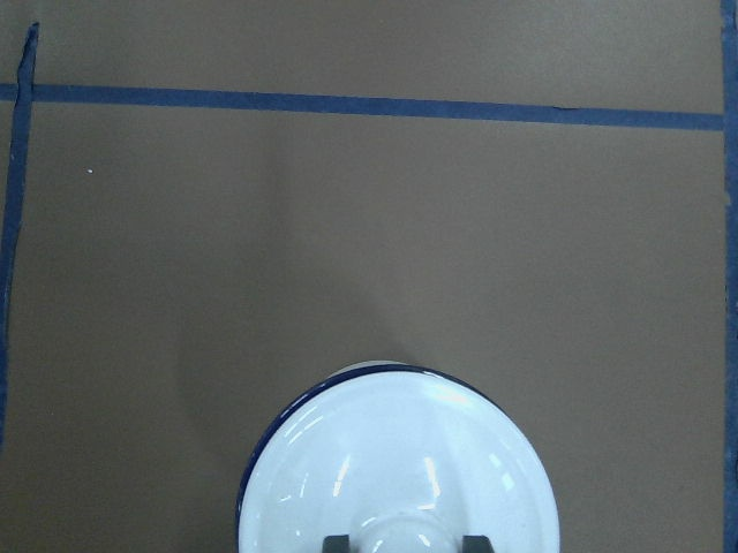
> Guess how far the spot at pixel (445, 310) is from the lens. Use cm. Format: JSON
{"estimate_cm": 29.4}
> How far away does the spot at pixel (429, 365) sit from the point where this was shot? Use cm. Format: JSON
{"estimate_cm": 29.2}
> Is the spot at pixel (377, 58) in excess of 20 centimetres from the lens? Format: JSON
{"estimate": true}
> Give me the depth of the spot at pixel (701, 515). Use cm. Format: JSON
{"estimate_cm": 28.9}
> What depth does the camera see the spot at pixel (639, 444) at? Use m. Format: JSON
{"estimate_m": 0.291}
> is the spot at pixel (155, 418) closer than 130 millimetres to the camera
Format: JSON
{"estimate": false}
